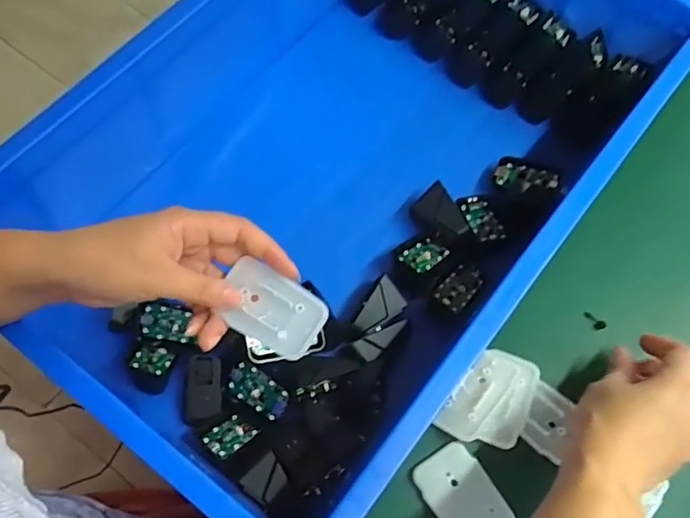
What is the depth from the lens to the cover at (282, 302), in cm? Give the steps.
Edge pixels: (226, 280), (324, 337)
Physical size across the line of sight ≈ 7.3 cm
Size in pixels = sqrt((324 - 226)^2 + (337 - 280)^2) = 113 px
Focal length ≈ 540 px
Distance from the camera = focal length * physical size / size in pixels = 540 * 7.3 / 113 = 34.9 cm
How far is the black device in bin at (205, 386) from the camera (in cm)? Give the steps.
Edge pixels: (201, 355), (201, 426)
Physical size across the line of sight ≈ 6.7 cm
Size in pixels = 426 - 355 = 71 px
Distance from the camera = focal length * physical size / size in pixels = 540 * 6.7 / 71 = 51.0 cm
